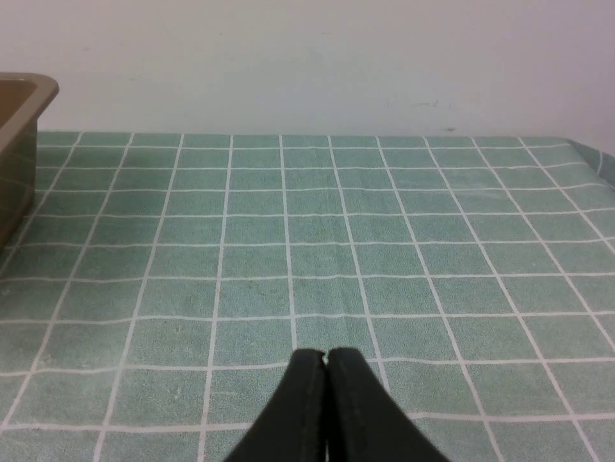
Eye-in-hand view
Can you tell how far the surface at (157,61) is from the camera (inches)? 22.9 in
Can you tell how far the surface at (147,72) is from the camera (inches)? 23.1 in
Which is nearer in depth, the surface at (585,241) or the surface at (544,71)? the surface at (585,241)
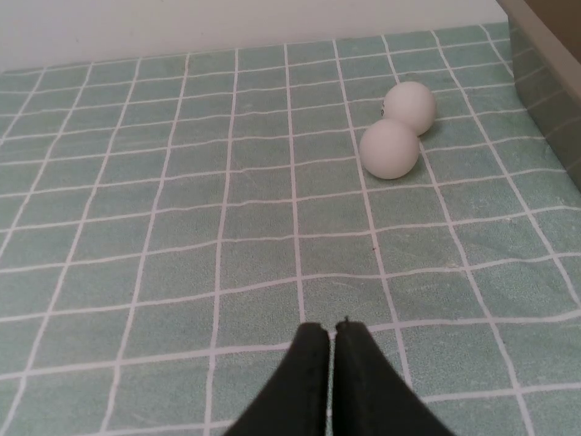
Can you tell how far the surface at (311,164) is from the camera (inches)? 15.5 in
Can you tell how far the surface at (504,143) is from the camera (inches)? 15.2 in
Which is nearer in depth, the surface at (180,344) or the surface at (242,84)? the surface at (180,344)
